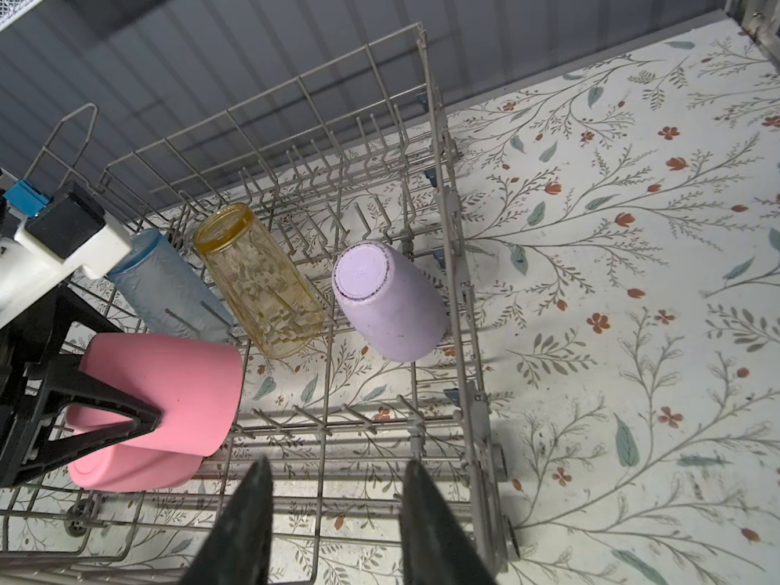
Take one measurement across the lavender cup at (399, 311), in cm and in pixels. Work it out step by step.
Physical size: about 11.0 cm
Endpoints: (343, 252), (434, 348)
Size in the image = sqrt((434 - 343)^2 + (348 - 252)^2) = 132 px
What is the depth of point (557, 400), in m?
0.324
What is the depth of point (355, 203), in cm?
51.9
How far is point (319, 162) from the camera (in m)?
0.635
